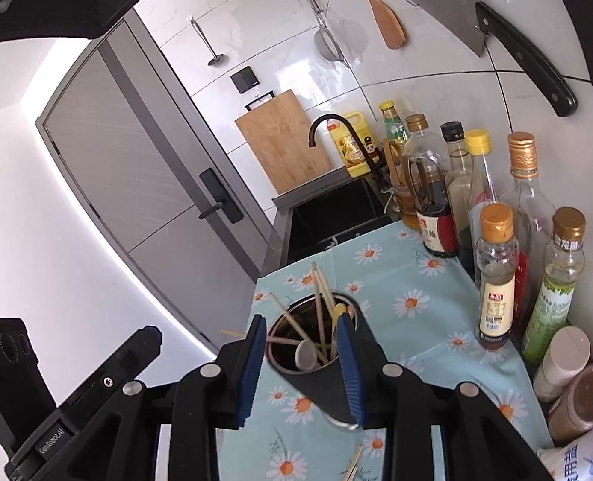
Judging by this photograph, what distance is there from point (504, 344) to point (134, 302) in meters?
1.71

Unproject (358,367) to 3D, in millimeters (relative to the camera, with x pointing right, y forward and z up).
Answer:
(21, 81, -43)

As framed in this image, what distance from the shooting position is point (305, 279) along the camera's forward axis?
0.61 meters

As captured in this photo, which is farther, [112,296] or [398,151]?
[112,296]

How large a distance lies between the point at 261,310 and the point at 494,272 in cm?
49.8

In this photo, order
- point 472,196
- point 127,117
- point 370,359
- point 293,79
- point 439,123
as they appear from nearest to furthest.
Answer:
point 370,359
point 472,196
point 439,123
point 293,79
point 127,117

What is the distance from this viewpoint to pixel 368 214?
1.04 metres

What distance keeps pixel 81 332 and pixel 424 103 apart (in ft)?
5.32

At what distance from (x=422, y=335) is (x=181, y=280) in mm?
1375

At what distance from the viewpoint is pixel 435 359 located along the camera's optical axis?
0.980ft

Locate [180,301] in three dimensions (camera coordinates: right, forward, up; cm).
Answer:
(-72.7, 150.1, -37.1)

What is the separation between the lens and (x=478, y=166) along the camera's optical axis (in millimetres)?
247

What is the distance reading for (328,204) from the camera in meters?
1.04

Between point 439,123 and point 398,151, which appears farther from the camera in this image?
point 398,151

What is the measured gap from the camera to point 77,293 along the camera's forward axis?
1010 millimetres

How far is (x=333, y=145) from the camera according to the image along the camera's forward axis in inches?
39.25

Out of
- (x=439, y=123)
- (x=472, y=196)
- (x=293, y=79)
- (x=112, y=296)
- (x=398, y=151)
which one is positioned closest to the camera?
(x=472, y=196)

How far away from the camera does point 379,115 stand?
0.85 meters

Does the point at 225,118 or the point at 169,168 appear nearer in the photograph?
the point at 225,118

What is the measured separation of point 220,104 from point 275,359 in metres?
1.00

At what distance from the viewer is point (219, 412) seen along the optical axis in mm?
63

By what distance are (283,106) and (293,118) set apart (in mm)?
63

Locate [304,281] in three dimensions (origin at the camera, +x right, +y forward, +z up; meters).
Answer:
(0.019, 0.612, -0.095)
